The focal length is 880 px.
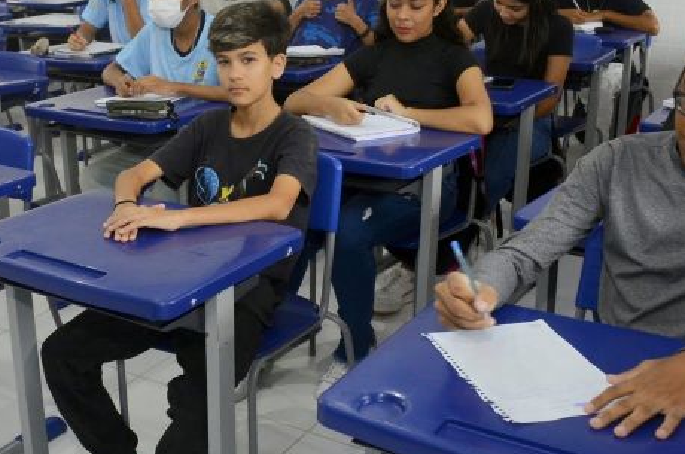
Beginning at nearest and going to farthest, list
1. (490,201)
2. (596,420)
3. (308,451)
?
1. (596,420)
2. (308,451)
3. (490,201)

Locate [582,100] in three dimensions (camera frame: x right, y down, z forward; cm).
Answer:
(125, -66, 472)

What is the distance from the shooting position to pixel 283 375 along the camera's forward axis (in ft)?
8.93

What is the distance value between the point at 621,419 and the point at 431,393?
9.1 inches

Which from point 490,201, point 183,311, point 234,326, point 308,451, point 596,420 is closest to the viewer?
point 596,420

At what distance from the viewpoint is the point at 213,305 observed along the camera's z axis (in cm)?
161

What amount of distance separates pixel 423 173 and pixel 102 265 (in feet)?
3.56

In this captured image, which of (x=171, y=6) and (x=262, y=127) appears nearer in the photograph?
(x=262, y=127)

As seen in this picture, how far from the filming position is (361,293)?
8.60 ft

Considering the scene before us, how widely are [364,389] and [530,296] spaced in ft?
7.62

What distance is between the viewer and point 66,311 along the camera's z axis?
10.2ft

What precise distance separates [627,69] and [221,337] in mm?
3550

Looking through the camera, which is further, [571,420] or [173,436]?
[173,436]

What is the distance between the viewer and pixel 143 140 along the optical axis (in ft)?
9.51

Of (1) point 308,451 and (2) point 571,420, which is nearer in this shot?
(2) point 571,420

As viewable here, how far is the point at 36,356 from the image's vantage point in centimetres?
192

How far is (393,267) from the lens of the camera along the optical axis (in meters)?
3.33

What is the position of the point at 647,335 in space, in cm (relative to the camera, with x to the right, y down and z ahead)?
(45, 16, 134)

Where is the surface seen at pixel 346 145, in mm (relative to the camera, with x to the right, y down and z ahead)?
(9, -231, 2490)

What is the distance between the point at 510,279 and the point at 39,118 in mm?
2079

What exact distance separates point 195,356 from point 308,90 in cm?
130

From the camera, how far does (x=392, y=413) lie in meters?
1.12

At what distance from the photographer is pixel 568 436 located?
107 centimetres
